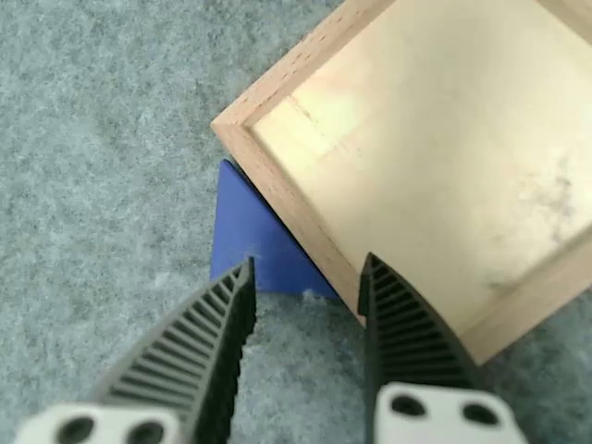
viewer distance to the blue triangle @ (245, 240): 0.14 metres
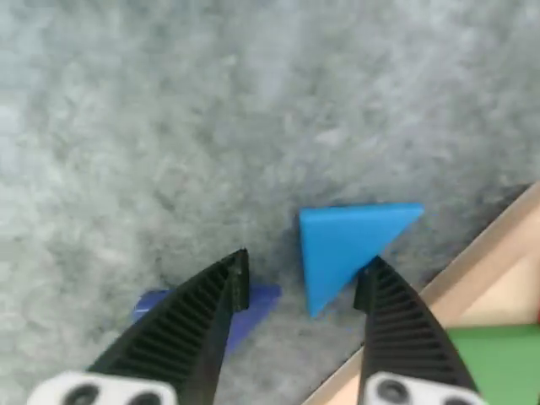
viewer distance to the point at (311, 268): 0.12 metres
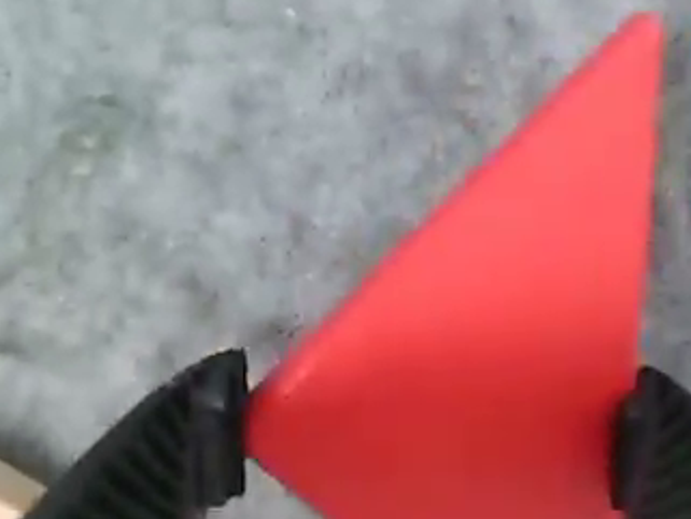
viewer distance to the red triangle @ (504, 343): 0.13 metres
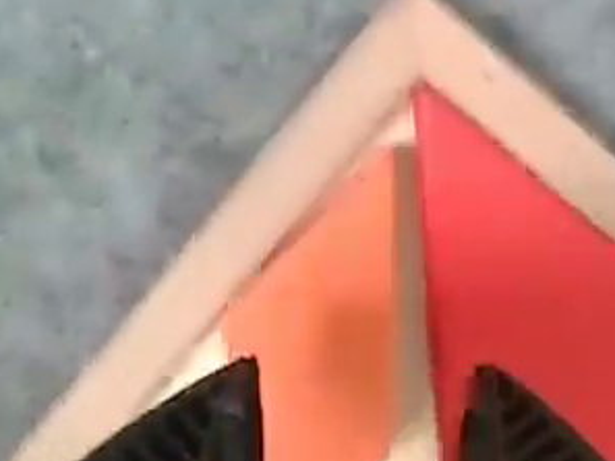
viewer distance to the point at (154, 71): 0.14 metres
